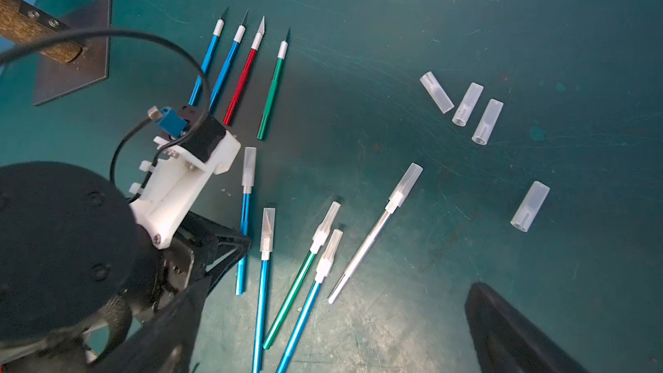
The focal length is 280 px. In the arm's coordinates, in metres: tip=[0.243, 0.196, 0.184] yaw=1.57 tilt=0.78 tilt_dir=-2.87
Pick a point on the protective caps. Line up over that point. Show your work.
Protective caps: at (468, 105)
Spot straight below the gripper: (375, 262)
Error right in the picture: about 0.095 m
Error up in the picture: about 0.135 m
Picture right, in the arm's axes = (cos(yaw), sin(yaw)) = (cos(1.57), sin(1.57)) = (0.001, 1.000)
Picture up, in the arm's axes = (-sin(yaw), cos(yaw)) = (-1.000, 0.001)
Move = error right * picture right + error up * picture up = 0.095 * (0.001, 1.000) + 0.135 * (-1.000, 0.001) = (-0.135, 0.095) m
Target = tip + move = (0.243, 0.196) + (-0.135, 0.095) = (0.108, 0.291) m
Distance to move = sqrt((-0.135)^2 + 0.095^2) = 0.165 m
Lined up before moving (within 0.02 m)? 0.165 >= 0.02, so no
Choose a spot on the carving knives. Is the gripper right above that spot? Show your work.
Carving knives: at (272, 88)
Spot straight below the gripper: (375, 262)
Error right in the picture: about -0.110 m
Error up in the picture: about 0.172 m
Picture right, in the arm's axes = (cos(yaw), sin(yaw)) = (cos(1.57), sin(1.57)) = (0.001, 1.000)
Picture up, in the arm's axes = (-sin(yaw), cos(yaw)) = (-1.000, 0.001)
Move = error right * picture right + error up * picture up = -0.110 * (0.001, 1.000) + 0.172 * (-1.000, 0.001) = (-0.172, -0.110) m
Target = tip + move = (0.243, 0.196) + (-0.172, -0.110) = (0.071, 0.086) m
Distance to move = sqrt((-0.172)^2 + (-0.110)^2) = 0.204 m
Lined up (within 0.02 m)? 0.204 >= 0.02, so no
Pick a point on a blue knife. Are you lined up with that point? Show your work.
Blue knife: at (244, 217)
Spot straight below the gripper: (375, 262)
Error right in the picture: about -0.137 m
Error up in the picture: about 0.038 m
Picture right, in the arm's axes = (cos(yaw), sin(yaw)) = (cos(1.57), sin(1.57)) = (0.001, 1.000)
Picture up, in the arm's axes = (-sin(yaw), cos(yaw)) = (-1.000, 0.001)
Move = error right * picture right + error up * picture up = -0.137 * (0.001, 1.000) + 0.038 * (-1.000, 0.001) = (-0.038, -0.137) m
Target = tip + move = (0.243, 0.196) + (-0.038, -0.137) = (0.205, 0.059) m
Distance to move = sqrt((-0.038)^2 + (-0.137)^2) = 0.142 m
Lined up (within 0.02 m)? 0.142 >= 0.02, so no
